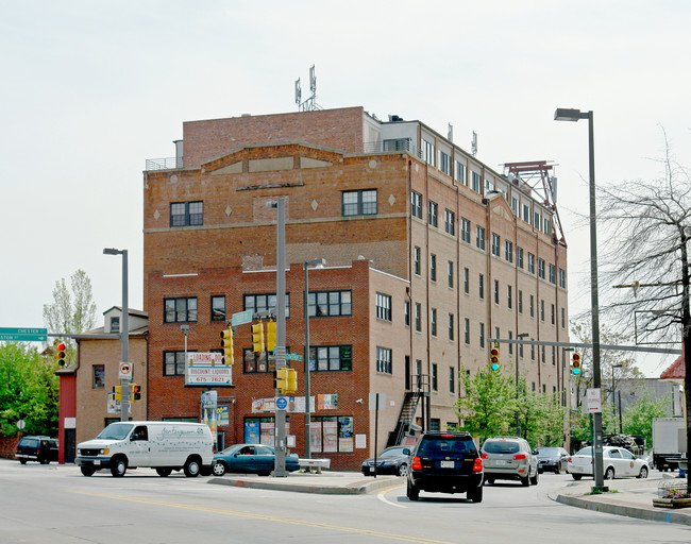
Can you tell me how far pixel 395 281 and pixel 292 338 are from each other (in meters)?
7.22

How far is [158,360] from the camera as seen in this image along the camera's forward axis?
6341 cm

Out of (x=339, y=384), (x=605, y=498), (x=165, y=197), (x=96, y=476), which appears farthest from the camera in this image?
(x=165, y=197)

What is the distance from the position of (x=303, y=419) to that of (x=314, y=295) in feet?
23.2

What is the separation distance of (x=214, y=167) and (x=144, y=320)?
11.4 meters

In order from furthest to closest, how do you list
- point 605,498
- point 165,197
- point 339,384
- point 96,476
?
point 165,197, point 339,384, point 96,476, point 605,498

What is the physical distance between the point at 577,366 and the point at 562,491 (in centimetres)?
618

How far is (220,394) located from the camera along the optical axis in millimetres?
62281

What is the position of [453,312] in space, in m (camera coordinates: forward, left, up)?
(73.19, -7.42, -2.81)

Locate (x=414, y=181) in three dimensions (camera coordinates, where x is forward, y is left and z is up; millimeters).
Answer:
(67625, -4357, 5776)

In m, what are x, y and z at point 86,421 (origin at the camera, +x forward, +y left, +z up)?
(64.69, 15.73, -9.08)

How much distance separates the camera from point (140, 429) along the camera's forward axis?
38.5 meters

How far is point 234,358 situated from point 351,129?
59.1 feet

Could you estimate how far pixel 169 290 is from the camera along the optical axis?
6388 centimetres

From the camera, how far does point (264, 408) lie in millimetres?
61094

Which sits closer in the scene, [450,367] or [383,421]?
[383,421]

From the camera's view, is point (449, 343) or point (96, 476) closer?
point (96, 476)

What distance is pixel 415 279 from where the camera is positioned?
66.7m

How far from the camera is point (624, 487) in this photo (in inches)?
1372

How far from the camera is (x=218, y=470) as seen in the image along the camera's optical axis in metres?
42.0

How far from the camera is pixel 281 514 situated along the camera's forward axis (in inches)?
789

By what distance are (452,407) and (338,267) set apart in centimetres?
1627

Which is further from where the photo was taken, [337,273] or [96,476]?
[337,273]
